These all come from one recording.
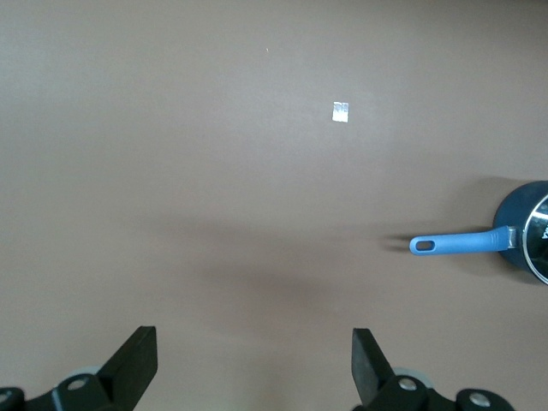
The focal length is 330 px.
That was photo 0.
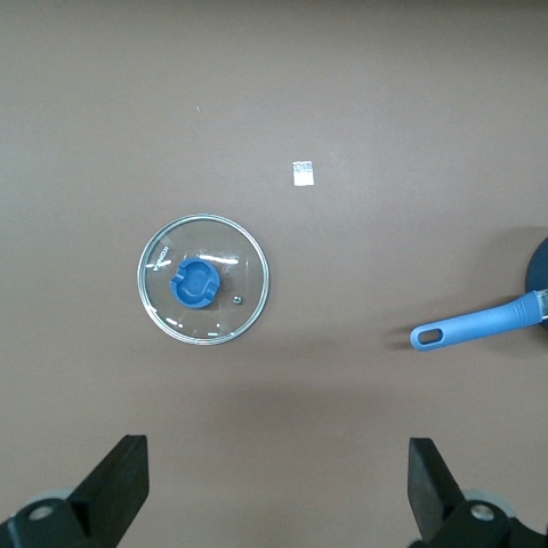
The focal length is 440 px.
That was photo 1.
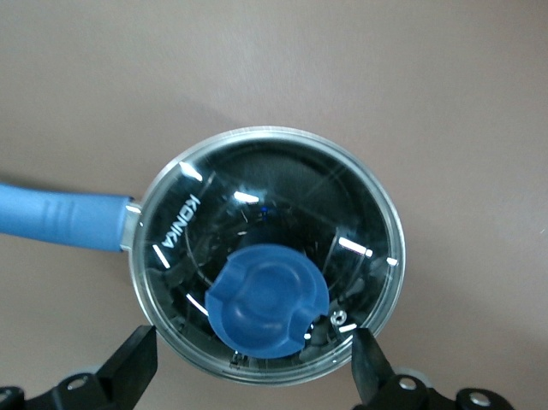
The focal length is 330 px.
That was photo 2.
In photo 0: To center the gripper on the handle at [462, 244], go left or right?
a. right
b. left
a
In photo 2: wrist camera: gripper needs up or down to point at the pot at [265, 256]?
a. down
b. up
b
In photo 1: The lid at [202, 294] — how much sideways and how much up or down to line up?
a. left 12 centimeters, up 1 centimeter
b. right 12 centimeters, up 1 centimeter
a
